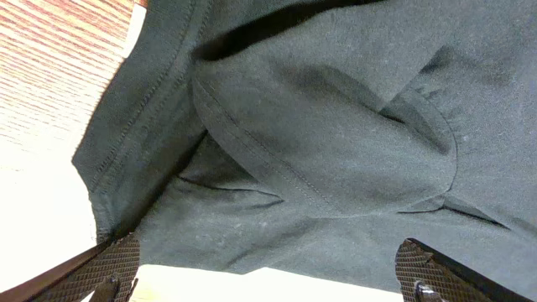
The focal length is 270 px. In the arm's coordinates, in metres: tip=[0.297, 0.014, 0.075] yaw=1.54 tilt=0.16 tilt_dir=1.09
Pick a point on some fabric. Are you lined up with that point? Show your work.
Fabric: pixel (312, 131)
Going straight down, the gripper lands at: (249, 138)
Gap right in the image ~ 0.039 m
Gap up in the image ~ 0.004 m
Image right, in the arm's axes = (cos(yaw), sin(yaw)) = (cos(1.54), sin(1.54)) = (0.031, 1.000)
Image up, in the arm's axes = (-sin(yaw), cos(yaw)) = (-1.000, 0.031)
Move = gap right * image right + gap up * image up = 0.039 * (0.031, 1.000) + 0.004 * (-1.000, 0.031) = (-0.003, 0.039) m
Target = tip + move = (0.297, 0.014) + (-0.003, 0.039) = (0.294, 0.053) m
Distance to move = sqrt((-0.003)**2 + 0.039**2) = 0.039 m
Lined up (within 0.02 m)? 0.039 >= 0.02, so no
